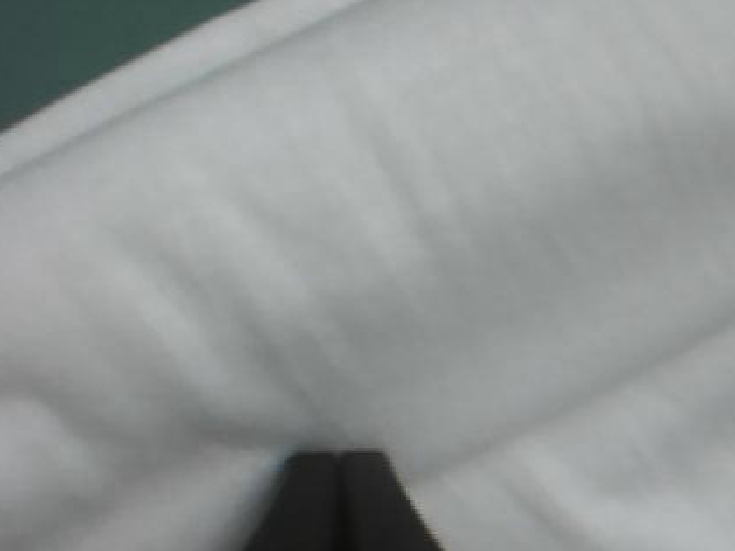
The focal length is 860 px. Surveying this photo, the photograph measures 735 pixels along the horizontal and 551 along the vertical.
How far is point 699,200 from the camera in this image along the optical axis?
0.125m

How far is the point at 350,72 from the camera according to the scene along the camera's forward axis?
0.110 m

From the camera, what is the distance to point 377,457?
114 mm

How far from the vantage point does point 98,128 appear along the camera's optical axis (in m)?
0.107

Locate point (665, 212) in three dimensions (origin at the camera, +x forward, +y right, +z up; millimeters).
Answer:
(124, 42, 9)

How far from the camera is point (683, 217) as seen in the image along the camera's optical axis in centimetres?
12.5

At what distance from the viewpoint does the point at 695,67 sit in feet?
0.396

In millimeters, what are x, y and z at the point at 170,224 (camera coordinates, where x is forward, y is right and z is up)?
(104, -24, 6)

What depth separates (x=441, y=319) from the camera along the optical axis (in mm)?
116

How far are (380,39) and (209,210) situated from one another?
0.103ft

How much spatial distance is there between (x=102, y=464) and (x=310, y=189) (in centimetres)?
4.3

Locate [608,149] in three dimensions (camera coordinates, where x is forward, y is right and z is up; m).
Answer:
(0.118, 0.032, 0.017)

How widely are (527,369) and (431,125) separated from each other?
0.037m

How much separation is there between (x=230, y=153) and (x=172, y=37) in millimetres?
19

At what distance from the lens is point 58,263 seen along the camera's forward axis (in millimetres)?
101

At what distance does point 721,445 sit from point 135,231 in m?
0.095

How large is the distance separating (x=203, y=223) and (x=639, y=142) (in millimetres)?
59

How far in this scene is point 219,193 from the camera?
0.105m
